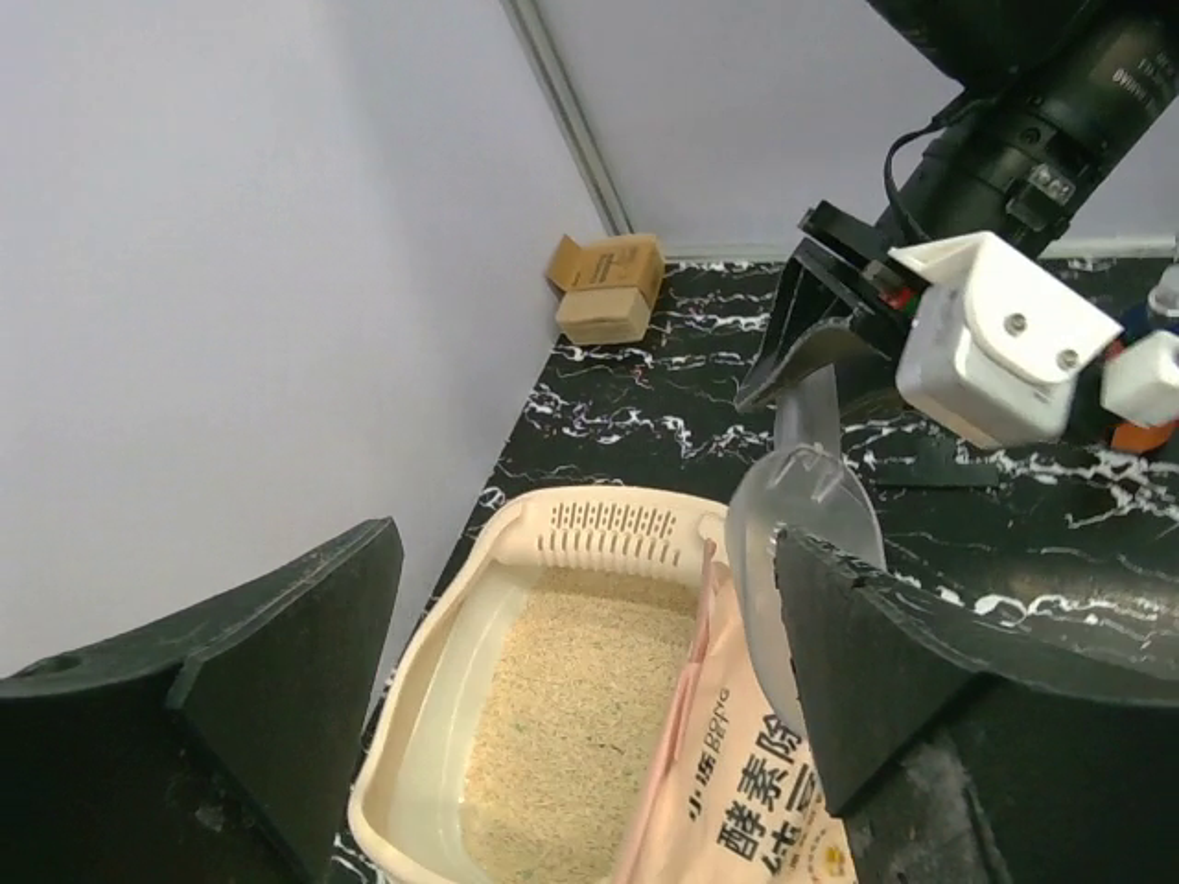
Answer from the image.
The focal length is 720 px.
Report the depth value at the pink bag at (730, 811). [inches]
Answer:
14.8 in
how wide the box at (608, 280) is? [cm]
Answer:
13.1 cm
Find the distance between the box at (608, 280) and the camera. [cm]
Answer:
89.8 cm
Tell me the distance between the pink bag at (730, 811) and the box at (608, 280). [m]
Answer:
0.660 m
